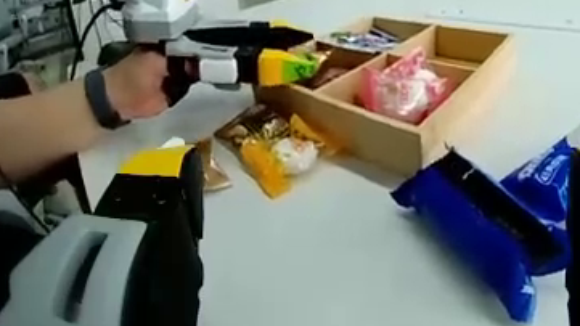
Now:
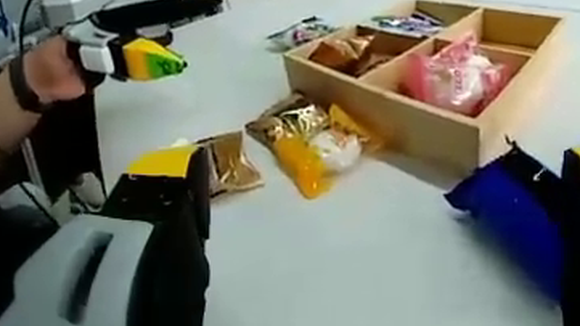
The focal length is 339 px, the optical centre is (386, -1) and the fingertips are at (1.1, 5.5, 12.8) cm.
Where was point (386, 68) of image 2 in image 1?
[341, 81]
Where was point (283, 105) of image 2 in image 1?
[248, 114]
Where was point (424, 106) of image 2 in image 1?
[374, 116]
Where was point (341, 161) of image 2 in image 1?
[300, 164]
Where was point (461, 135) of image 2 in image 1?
[406, 141]
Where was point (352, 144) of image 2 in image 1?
[309, 149]
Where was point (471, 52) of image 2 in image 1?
[419, 66]
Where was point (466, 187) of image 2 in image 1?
[409, 186]
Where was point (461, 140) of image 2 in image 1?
[406, 146]
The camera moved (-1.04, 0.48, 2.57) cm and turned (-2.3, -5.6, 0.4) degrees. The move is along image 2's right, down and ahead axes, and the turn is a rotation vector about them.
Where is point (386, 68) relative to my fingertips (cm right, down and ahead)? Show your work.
In image 1: (341, 81)
Lens distortion: too large to triangulate
Estimated depth: about 26.3 cm
Right of the camera = (x - centre x) * depth / focal length = (386 - 386) * 26.3 / 339 = 0.0 cm
Down from the camera = (y - centre y) * depth / focal length = (68 - (-1)) * 26.3 / 339 = 5.4 cm
From the fingertips = (right, down, depth) - fingertips = (0.0, 5.4, 26.3) - (1.1, 5.5, 12.8) = (-1.1, -0.1, 13.5) cm
Is that point where the fingertips would close? no
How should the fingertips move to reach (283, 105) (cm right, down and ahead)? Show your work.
In image 1: (248, 114)
Lens distortion: too large to triangulate
Estimated depth: about 26.7 cm
Right of the camera: about -8.6 cm
Down from the camera: about 8.9 cm
From the fingertips = (right, down, depth) - fingertips = (-8.6, 8.9, 26.7) - (1.1, 5.5, 12.8) = (-9.7, 3.4, 13.9) cm
Is that point where the fingertips would close? no
